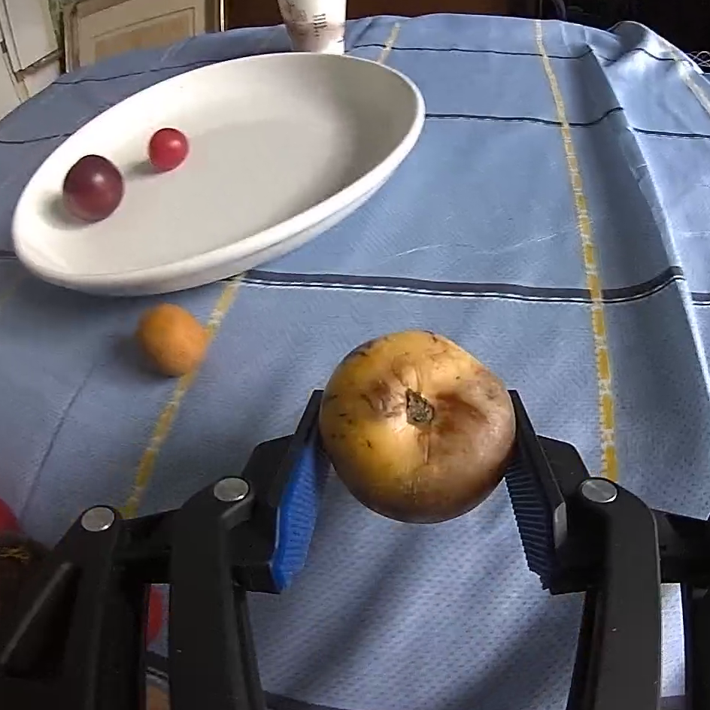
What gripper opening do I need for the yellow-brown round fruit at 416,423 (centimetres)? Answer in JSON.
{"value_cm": 4.3}
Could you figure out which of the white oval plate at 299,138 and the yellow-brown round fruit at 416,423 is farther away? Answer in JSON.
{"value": "white oval plate"}
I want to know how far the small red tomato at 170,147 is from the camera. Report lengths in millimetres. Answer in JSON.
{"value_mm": 248}
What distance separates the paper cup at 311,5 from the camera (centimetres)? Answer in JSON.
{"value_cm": 36.8}
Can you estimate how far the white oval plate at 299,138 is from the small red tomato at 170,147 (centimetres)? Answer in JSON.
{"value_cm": 8.4}
